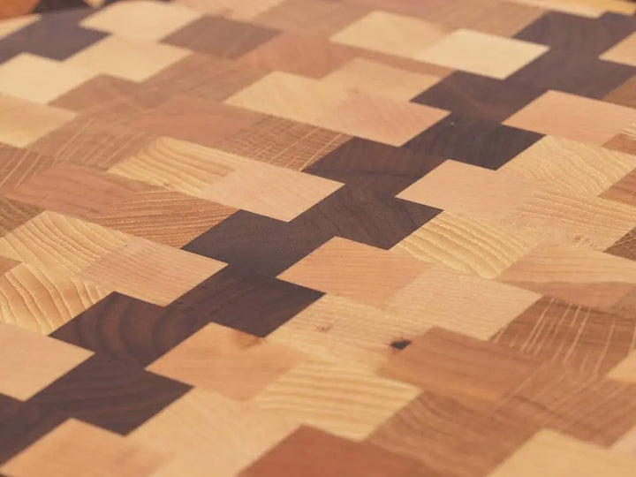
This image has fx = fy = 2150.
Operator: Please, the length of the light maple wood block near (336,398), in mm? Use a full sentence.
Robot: In real life, the light maple wood block near (336,398) is about 48 mm long.
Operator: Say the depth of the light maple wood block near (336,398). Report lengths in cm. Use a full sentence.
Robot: From the lens, the light maple wood block near (336,398) is about 65.0 cm away.
